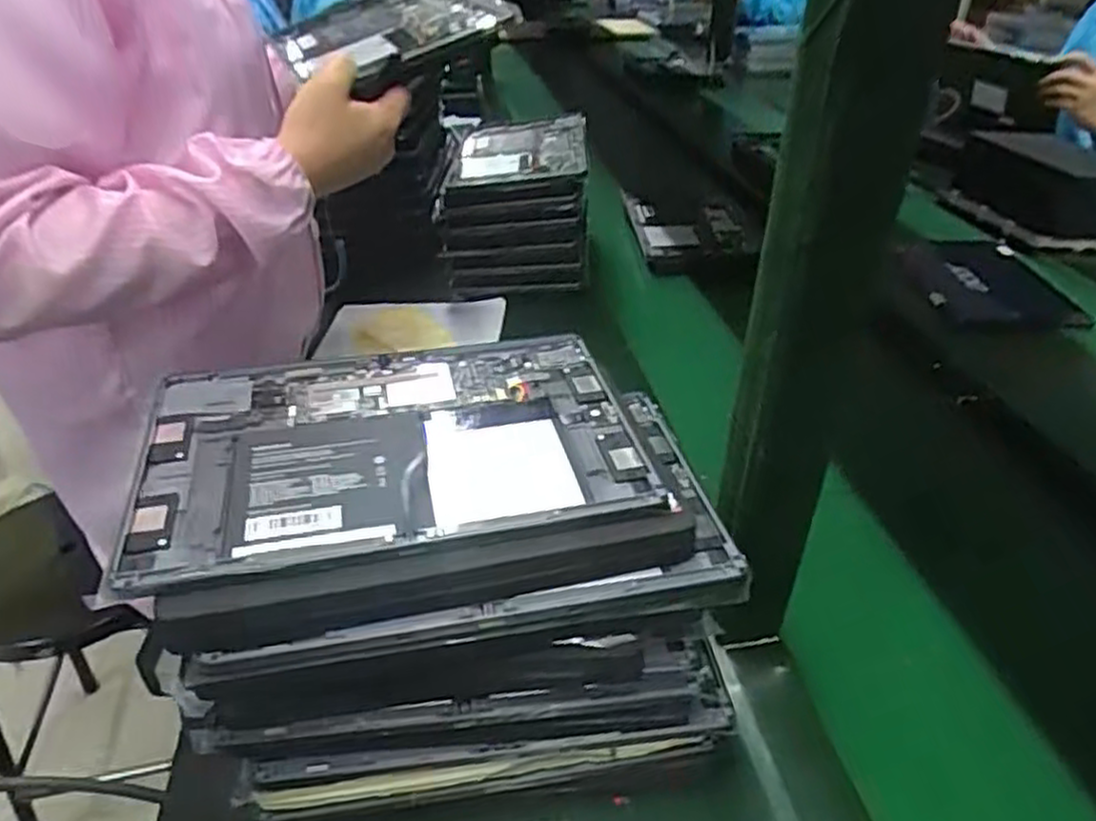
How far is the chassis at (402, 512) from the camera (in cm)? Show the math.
Edge pixels: (108, 571), (677, 504)
Actual size ≈ 30.4 cm
Apparent size = √((677 - 108)² + (571 - 504)²) = 573 px
Focal length ≈ 760 px
Depth = focal length × actual size / apparent size = 760 × 30.4 / 573 = 40.3 cm
